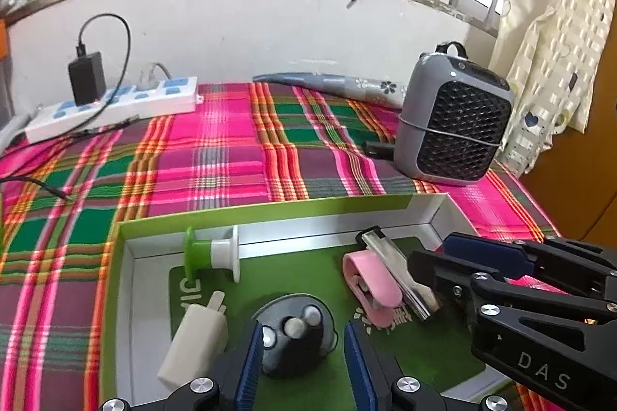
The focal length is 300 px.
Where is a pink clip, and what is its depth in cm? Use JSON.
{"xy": [362, 268], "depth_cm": 17.0}
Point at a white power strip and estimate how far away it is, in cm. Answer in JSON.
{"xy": [174, 95], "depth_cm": 30.0}
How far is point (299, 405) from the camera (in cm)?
13.7
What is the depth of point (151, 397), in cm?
12.6
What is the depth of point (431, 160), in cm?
24.9
